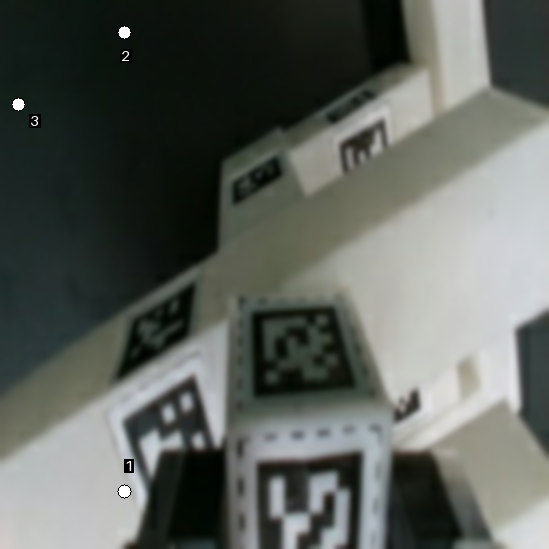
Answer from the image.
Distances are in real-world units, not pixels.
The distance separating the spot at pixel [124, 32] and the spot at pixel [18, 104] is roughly 5.1 centimetres.
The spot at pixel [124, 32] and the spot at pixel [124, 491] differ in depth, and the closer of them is the spot at pixel [124, 491].
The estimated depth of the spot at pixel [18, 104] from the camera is 17.3 centimetres.
